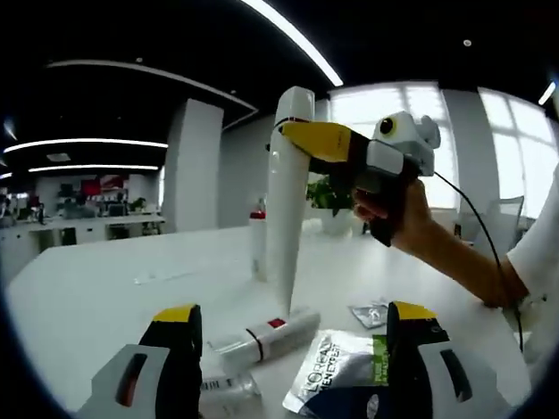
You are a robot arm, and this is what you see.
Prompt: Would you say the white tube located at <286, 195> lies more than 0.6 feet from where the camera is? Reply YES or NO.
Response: NO.

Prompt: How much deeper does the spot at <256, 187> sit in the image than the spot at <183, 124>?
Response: Around 3.1 feet.

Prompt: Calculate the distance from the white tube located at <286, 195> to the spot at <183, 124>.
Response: Around 9.8 feet.

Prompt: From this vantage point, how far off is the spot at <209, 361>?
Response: Around 0.4 feet.

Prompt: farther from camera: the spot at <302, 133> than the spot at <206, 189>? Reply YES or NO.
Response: NO.

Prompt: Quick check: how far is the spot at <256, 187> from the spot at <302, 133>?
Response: Around 10.7 feet.

